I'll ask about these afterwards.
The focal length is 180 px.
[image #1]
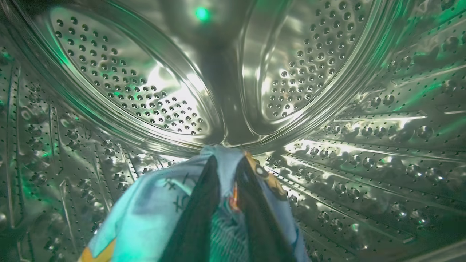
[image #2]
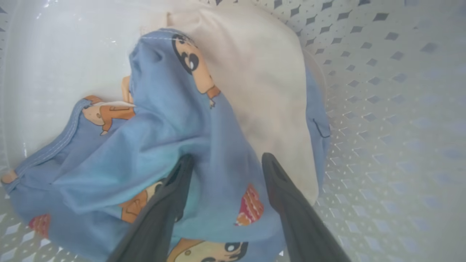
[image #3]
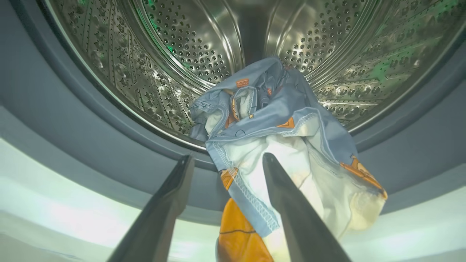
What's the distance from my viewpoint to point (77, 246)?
~16.9 cm
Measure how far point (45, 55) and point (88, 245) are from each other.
~18.2 cm
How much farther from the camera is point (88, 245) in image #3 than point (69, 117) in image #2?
3.8 cm
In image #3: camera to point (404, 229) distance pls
~15.1 cm
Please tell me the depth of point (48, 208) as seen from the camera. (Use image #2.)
~12.9 cm
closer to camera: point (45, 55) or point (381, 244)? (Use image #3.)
point (45, 55)
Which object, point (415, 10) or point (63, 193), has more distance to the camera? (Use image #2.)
point (63, 193)
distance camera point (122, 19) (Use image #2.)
~12.4 cm
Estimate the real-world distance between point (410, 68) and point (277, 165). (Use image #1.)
~21.4 cm
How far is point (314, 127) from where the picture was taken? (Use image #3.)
~14.8 cm
